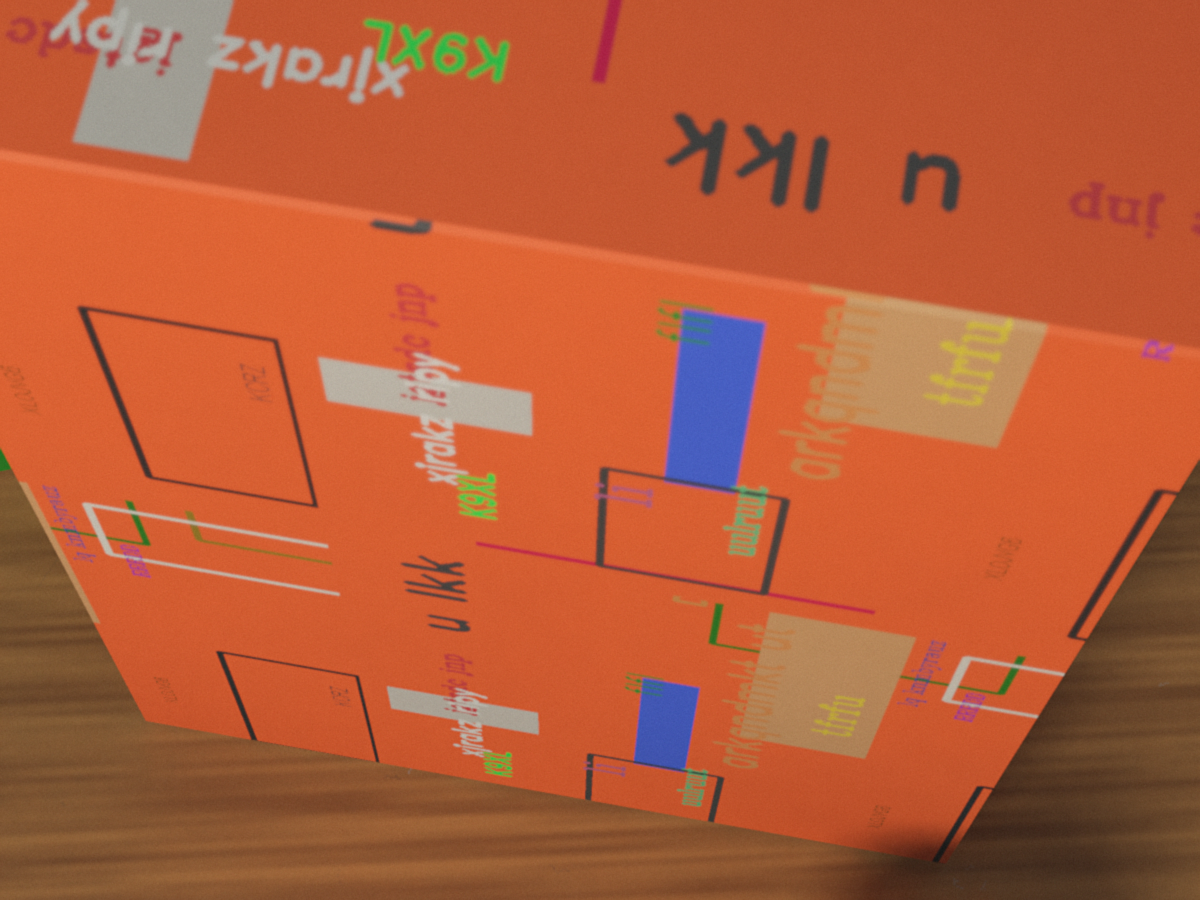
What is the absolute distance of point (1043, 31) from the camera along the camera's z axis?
0.27m

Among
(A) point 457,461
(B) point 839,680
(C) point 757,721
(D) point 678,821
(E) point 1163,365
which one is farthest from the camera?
(D) point 678,821

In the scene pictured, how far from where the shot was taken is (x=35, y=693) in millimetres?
470

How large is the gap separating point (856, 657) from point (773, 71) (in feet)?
0.39

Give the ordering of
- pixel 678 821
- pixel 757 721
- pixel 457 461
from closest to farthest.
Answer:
pixel 457 461, pixel 757 721, pixel 678 821

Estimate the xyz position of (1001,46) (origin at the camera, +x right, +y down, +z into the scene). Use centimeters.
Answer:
(4.5, -4.5, 27.1)

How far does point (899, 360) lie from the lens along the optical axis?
0.884 feet

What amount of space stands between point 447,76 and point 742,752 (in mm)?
180

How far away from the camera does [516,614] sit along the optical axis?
0.37 m

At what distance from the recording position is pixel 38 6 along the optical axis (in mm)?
271

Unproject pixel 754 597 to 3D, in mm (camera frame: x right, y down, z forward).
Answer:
(22, 21, 346)

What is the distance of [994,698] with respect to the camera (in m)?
0.37

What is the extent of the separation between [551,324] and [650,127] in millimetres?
26

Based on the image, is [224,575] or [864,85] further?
[224,575]

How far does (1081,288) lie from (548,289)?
0.06m

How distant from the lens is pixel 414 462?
32.2 cm

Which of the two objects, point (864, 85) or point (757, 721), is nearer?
point (864, 85)

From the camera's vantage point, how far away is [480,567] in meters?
0.35

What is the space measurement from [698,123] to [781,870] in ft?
0.74

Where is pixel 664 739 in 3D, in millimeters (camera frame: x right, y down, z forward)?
(11, 50, 417)

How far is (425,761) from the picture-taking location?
0.46 meters

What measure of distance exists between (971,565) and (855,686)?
0.191 feet

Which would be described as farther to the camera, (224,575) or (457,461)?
(224,575)
